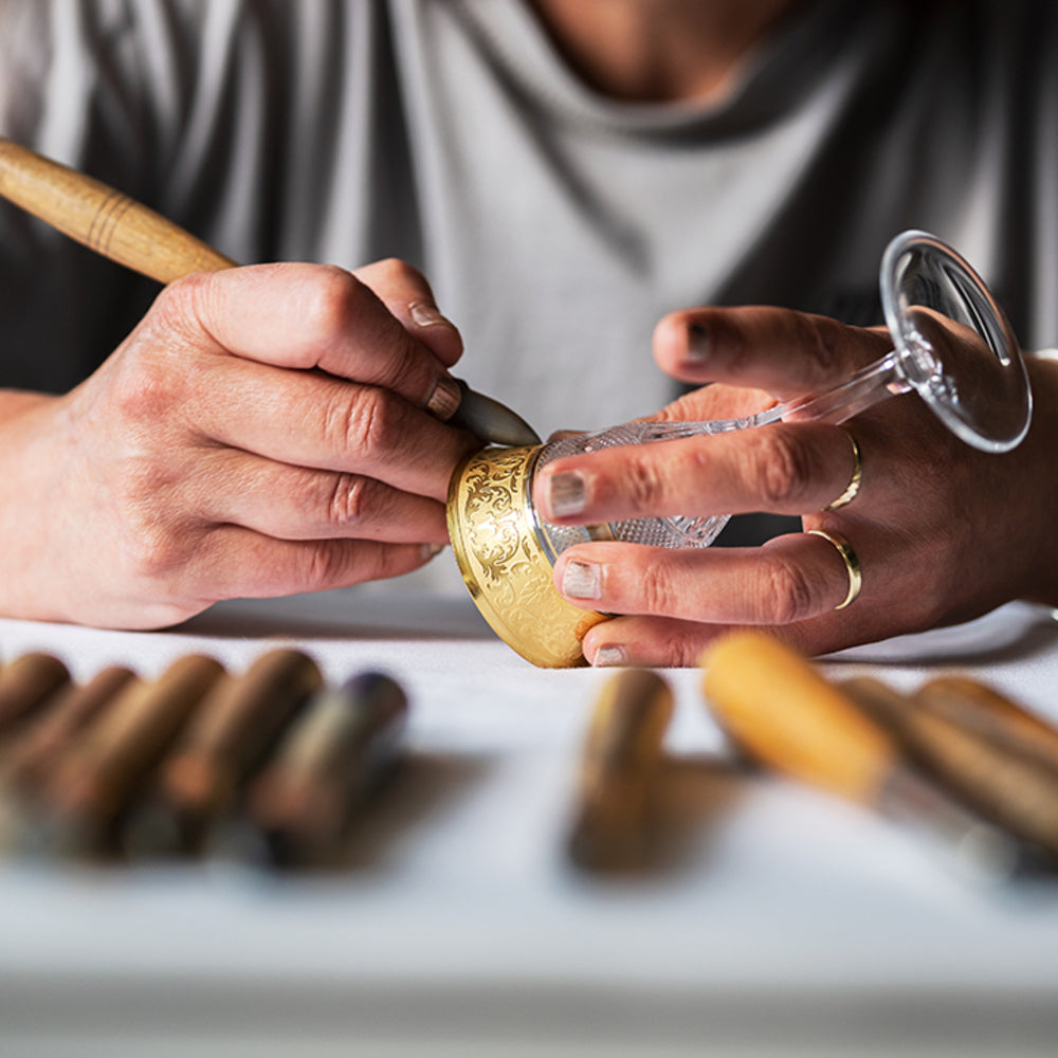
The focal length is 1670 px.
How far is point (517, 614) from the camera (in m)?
0.47
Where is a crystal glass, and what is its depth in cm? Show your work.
Position in the image: (920, 362)
Endpoints: (535, 531), (1005, 320)
Apparent span = √((1005 - 535)² + (531 - 320)²) = 515 px
Actual span ≈ 13.6 cm
Depth = focal length · actual span / apparent span = 1670 · 13.6 / 515 = 44.1 cm
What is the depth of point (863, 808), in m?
0.33
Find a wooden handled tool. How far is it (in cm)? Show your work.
Position in the image: (840, 747)
Endpoints: (707, 655), (1015, 871)
Apparent span = √((1015 - 707)² + (871 - 655)²) = 376 px
Actual span ≈ 7.4 cm
Depth = focal length · actual span / apparent span = 1670 · 7.4 / 376 = 32.9 cm
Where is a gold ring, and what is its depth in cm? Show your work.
Position in the image: (846, 561)
Endpoints: (832, 532), (856, 596)
Apparent span = √((856 - 832)² + (596 - 532)²) = 68 px
Actual span ≈ 1.9 cm
Depth = focal length · actual span / apparent span = 1670 · 1.9 / 68 = 46.7 cm
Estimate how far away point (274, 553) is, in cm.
50.6
